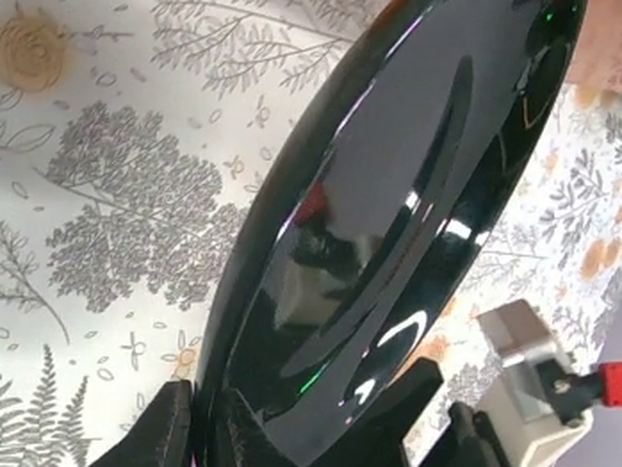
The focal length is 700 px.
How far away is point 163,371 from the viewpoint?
1.114 feet

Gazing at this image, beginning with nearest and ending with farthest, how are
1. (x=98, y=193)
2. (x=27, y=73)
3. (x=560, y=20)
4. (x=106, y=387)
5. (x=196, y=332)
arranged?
(x=560, y=20) → (x=27, y=73) → (x=98, y=193) → (x=106, y=387) → (x=196, y=332)

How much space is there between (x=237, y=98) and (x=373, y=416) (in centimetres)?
17.4

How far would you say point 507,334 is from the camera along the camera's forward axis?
31.2 cm

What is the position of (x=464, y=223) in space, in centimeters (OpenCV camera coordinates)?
(4.5, -0.2, 22.0)

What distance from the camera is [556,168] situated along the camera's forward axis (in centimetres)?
58.7

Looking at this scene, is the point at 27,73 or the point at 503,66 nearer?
the point at 503,66

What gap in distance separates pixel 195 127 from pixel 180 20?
46 mm

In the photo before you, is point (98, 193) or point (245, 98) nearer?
point (98, 193)

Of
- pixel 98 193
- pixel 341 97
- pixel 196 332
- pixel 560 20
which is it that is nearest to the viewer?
pixel 341 97

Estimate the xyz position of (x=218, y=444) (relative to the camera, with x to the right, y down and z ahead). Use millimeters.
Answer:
(-16, 36, 115)

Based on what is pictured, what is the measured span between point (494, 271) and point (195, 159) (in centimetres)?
31.0

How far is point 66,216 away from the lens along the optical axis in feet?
0.923

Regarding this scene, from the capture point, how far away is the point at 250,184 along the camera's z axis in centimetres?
35.3

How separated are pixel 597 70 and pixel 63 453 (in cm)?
33.2

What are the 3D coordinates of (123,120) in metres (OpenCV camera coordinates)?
(-0.078, -0.047, 0.292)

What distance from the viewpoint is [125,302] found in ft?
1.027

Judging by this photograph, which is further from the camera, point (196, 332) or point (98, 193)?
point (196, 332)

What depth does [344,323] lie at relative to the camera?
7.80 inches

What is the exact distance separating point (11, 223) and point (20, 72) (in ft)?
0.188

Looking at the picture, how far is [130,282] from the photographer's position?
31.3 centimetres

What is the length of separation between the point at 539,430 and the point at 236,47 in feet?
0.707

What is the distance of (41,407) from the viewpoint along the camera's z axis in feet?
0.960
